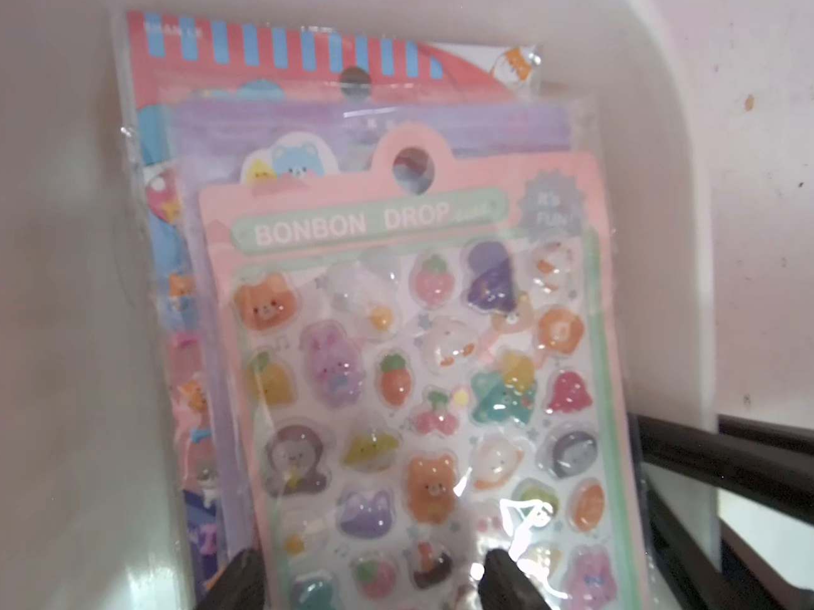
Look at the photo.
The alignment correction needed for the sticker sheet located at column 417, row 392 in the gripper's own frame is 1.2 centimetres to the right and 3.0 centimetres up.
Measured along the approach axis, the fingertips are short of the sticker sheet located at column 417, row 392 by 2.5 centimetres.
